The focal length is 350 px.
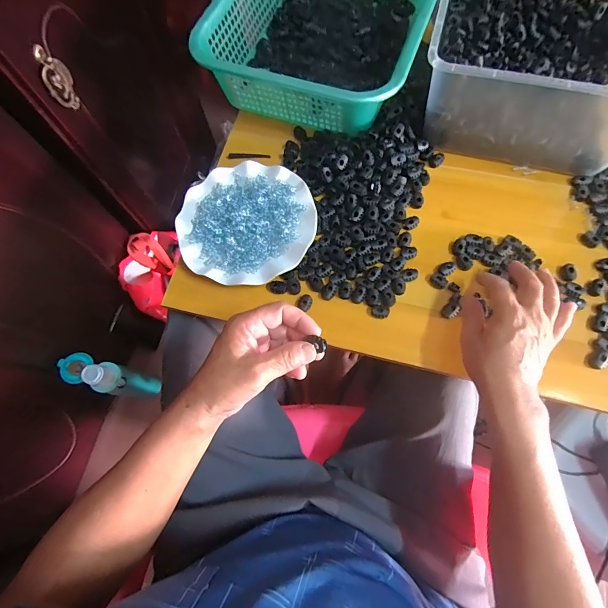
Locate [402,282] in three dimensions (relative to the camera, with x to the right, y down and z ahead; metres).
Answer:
(0.126, -0.027, 0.450)

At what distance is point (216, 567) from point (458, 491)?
0.291m

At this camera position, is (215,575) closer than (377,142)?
Yes

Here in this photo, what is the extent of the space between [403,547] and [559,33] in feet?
2.379

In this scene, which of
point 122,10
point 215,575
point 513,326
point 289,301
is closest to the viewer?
point 215,575

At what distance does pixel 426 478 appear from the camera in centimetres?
43.9

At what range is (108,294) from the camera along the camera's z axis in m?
0.804

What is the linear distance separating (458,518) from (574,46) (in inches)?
26.24

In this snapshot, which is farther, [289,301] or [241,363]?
[289,301]

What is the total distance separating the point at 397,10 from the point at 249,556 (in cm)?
81.9

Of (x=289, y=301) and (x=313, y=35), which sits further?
(x=313, y=35)

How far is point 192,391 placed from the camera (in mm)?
316

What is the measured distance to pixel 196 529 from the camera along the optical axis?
0.410 meters

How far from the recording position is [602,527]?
532 millimetres

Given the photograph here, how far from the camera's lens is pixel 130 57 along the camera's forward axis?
67.5 cm

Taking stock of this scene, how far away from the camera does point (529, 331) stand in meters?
0.350

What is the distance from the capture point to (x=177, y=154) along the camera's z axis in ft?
3.020

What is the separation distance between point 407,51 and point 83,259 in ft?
2.237

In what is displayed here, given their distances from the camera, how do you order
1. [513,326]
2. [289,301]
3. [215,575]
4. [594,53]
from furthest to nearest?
1. [594,53]
2. [289,301]
3. [513,326]
4. [215,575]

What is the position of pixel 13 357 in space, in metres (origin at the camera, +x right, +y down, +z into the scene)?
(-0.511, 0.095, 0.621)

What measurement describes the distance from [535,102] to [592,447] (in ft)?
1.747

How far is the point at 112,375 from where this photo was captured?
2.320 feet

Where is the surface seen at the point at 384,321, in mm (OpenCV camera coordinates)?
(101, 21, 441)
